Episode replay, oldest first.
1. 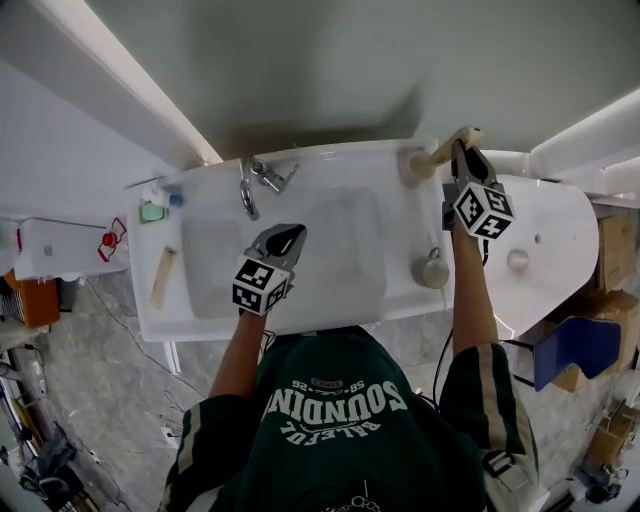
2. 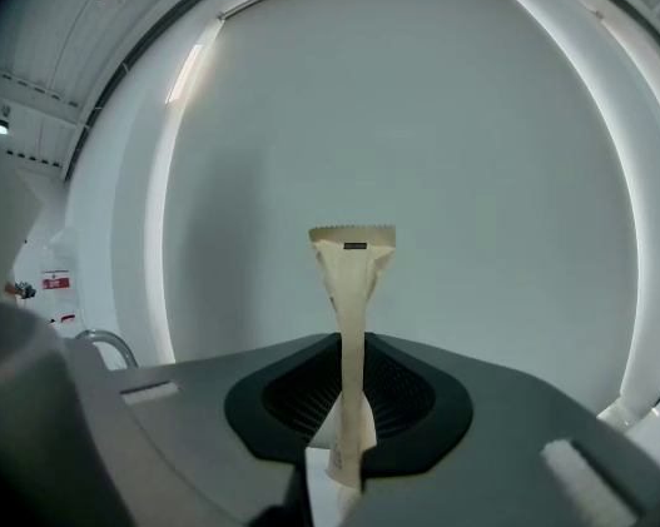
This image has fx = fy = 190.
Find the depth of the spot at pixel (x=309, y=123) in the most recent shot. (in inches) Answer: 14.4 in
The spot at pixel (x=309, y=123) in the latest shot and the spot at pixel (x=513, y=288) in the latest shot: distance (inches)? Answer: 22.2 in
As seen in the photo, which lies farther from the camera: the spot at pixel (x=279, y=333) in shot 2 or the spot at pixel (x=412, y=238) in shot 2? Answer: The spot at pixel (x=279, y=333) in shot 2
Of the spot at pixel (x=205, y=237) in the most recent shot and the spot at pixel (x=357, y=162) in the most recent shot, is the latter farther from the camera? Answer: No
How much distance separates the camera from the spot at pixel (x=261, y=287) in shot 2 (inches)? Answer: 16.2 in
